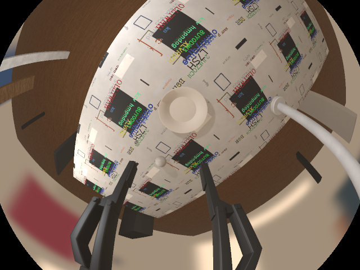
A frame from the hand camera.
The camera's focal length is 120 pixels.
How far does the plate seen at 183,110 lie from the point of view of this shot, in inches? 16.3 inches.
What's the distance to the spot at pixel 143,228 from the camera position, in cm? 98.7 centimeters.
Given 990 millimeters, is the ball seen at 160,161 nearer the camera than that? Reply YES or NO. YES.
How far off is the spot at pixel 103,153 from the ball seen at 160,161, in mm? 301 millimeters.
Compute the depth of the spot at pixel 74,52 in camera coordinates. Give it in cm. 85.5 centimeters.
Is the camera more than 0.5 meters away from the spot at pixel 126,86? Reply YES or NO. NO.
